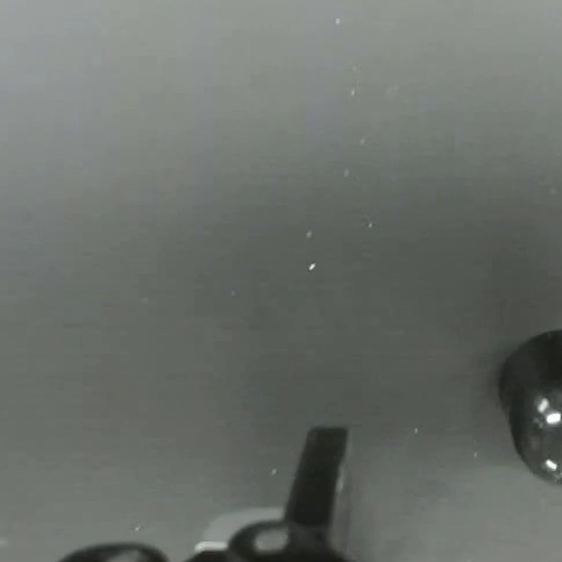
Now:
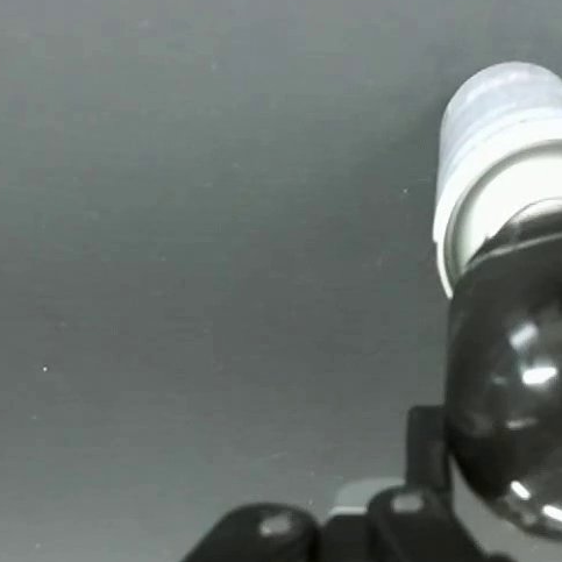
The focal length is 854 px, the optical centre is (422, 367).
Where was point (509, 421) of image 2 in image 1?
moved
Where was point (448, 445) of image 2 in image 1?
on the gripper
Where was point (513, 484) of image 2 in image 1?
moved
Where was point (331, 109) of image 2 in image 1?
out of view
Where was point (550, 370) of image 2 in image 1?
moved
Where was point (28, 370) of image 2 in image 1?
out of view
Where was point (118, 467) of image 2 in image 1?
out of view
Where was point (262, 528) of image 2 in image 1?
on the gripper
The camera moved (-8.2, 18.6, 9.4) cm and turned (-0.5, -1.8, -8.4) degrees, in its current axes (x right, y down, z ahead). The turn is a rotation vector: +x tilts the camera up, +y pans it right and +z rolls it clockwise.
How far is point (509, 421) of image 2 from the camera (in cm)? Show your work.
Same point in image 1: it moved, so can't triangulate
Depth by eye ≈ 13.9 cm
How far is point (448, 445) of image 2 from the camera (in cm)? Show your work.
Same point in image 1: it moves with the camera, so can't triangulate
Depth by eye ≈ 14.8 cm
